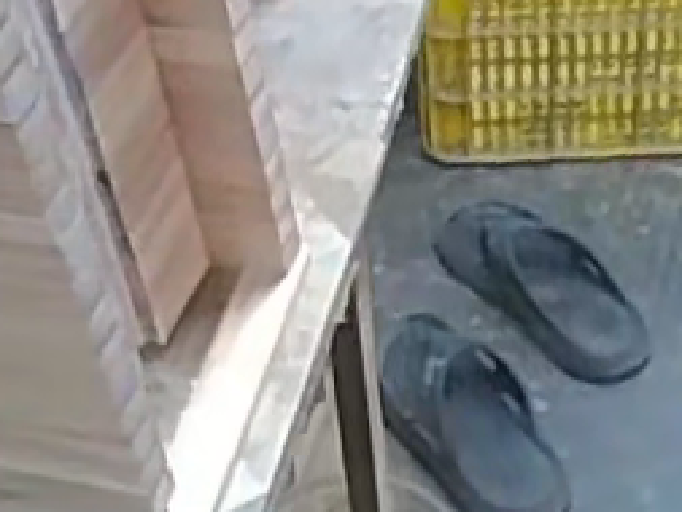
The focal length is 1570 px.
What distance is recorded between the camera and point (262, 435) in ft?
2.237

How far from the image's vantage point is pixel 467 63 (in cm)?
167.6

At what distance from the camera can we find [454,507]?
1.441 metres

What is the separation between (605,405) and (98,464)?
95.6 centimetres

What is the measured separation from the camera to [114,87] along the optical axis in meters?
0.632

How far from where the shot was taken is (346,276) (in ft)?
2.445

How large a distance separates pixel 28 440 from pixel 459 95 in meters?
1.129

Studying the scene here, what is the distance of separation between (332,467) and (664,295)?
1.502 feet

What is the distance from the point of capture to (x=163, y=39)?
0.649 metres

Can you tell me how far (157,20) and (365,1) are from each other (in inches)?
11.12

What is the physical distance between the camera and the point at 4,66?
0.491 metres

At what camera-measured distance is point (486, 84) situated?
1.702 m

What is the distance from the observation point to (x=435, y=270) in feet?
5.386

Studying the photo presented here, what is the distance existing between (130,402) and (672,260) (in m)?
1.122

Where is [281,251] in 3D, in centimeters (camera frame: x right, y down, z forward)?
(-2.7, -0.2, 73.2)

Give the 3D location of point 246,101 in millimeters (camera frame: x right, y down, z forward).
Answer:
(-40, -65, 666)

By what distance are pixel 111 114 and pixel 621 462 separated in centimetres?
94.8

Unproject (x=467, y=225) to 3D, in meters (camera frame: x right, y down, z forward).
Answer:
(0.132, -0.032, 1.631)
